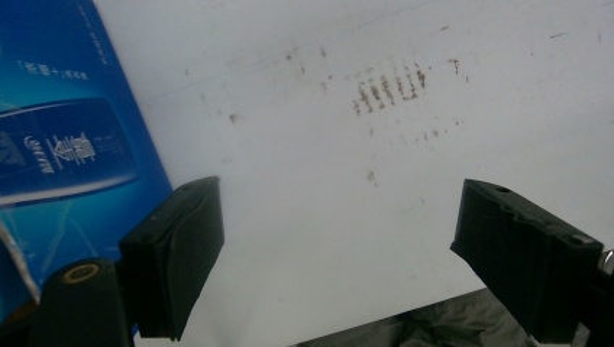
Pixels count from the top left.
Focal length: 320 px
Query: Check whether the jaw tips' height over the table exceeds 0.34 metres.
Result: no
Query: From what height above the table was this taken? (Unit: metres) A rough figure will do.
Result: The camera is 0.30 metres above the table.
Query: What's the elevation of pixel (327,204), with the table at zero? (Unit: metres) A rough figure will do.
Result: Pixel (327,204) is 0.00 metres above the table.
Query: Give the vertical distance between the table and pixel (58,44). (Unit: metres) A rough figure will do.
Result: Pixel (58,44) is 0.07 metres above the table.
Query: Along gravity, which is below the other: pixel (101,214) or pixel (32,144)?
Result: Of pixel (101,214) and pixel (32,144), pixel (101,214) is lower.
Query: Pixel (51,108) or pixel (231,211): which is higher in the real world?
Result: The one that's higher is pixel (51,108).
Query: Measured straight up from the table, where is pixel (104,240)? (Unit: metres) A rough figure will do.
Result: Pixel (104,240) is 0.11 metres above the table.
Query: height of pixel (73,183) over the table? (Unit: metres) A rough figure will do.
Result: Measured up from the table, pixel (73,183) is at 0.12 metres.
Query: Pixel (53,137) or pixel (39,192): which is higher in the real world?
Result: The one that's higher is pixel (39,192).
